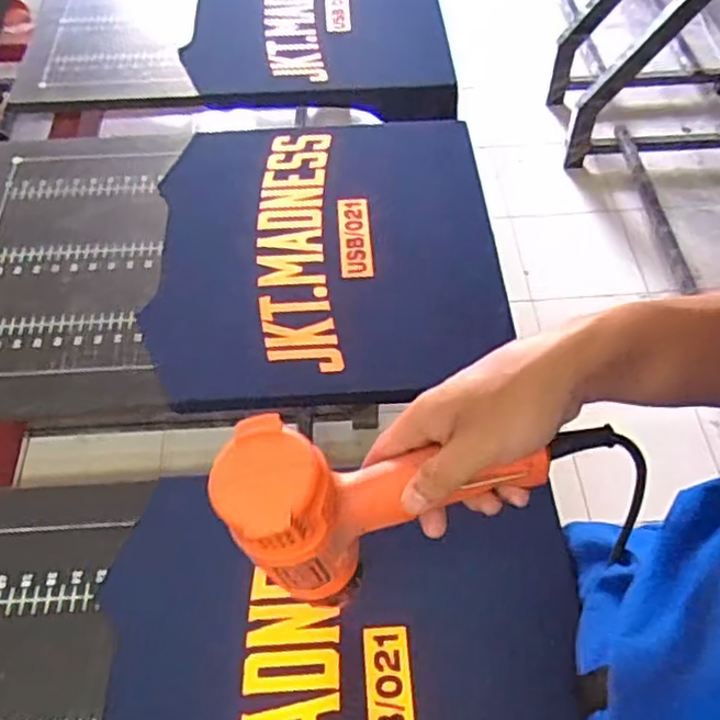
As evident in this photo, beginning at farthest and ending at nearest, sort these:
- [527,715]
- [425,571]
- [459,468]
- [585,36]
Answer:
[585,36] → [425,571] → [527,715] → [459,468]

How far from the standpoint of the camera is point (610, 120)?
7.466 ft

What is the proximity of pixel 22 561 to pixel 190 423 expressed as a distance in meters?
0.180

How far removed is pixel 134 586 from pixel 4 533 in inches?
4.96

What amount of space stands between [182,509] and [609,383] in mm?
389

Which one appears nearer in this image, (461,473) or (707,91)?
(461,473)

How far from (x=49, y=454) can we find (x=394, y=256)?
40.7 centimetres

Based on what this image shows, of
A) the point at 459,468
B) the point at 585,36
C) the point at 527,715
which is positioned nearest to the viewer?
the point at 459,468

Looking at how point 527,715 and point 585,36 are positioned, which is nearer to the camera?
point 527,715

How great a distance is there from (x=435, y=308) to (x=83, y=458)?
37.6 cm

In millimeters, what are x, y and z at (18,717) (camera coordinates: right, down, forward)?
(-251, 262, 521)

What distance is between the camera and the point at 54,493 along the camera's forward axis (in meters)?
0.626

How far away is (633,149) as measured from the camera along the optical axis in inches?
88.09

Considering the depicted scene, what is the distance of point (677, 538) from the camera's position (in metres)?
0.420

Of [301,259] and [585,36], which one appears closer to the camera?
[301,259]

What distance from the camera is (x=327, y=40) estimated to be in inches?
42.05

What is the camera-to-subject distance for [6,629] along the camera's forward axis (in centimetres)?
55.5

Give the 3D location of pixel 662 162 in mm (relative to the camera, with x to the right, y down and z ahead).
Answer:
(953, -621, 2236)

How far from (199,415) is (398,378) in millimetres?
196

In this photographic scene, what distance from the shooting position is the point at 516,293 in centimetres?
204.4

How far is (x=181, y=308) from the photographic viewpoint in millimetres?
743

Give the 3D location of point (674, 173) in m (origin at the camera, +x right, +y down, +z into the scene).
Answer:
(0.992, -0.587, 2.238)

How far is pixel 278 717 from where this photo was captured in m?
0.518
